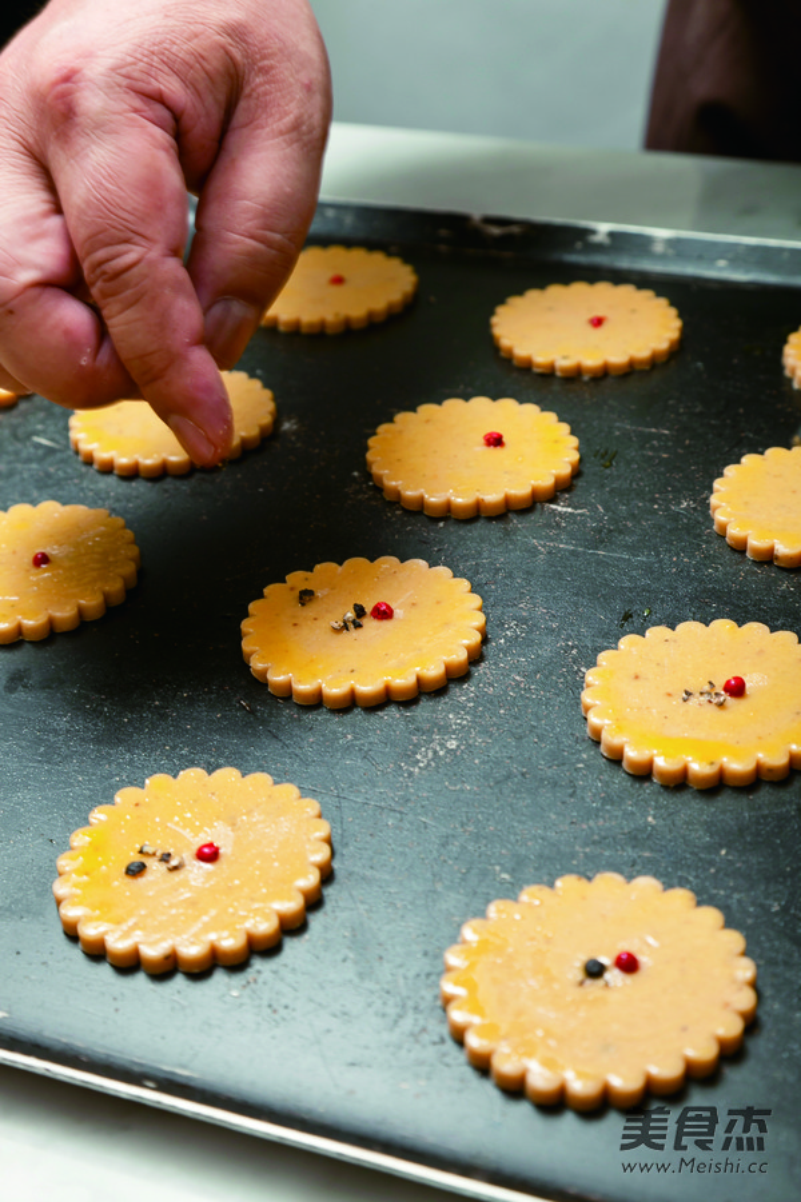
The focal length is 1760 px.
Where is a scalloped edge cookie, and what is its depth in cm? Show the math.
Position in the image: (606, 1006)
Endpoints: (441, 998), (753, 982)
Span in pixels = √((753 − 441)² + (998 − 982)²) = 312 px
True span ≈ 6.0 cm
Distance from the camera = focal length × true span ÷ span in pixels = 1760 × 6.0 ÷ 312 = 33.8 cm
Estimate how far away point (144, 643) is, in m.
0.43
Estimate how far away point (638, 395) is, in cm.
49.6
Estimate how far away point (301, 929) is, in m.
0.36
